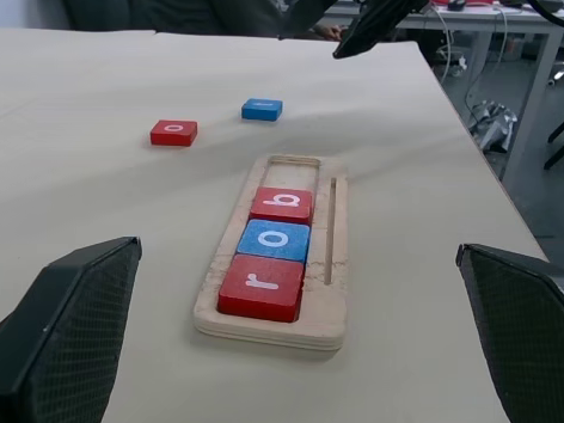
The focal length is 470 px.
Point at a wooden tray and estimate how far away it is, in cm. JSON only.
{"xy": [318, 329], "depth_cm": 17.0}
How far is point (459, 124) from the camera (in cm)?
39.3
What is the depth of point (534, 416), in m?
0.074
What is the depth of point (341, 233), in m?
0.227
